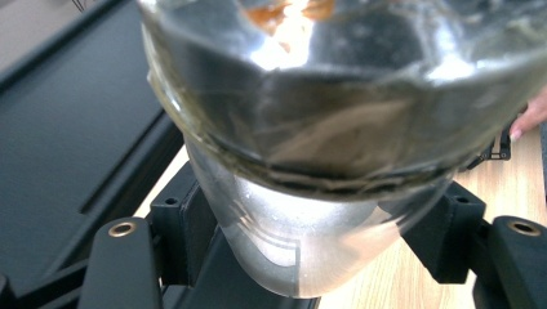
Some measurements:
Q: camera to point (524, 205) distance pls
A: 46.2 cm.
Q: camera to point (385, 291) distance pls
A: 37.5 cm.
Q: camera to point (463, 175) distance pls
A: 49.0 cm.
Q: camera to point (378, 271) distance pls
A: 38.9 cm.
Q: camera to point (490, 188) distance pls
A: 47.7 cm.
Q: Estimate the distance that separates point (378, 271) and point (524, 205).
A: 29.1 cm.
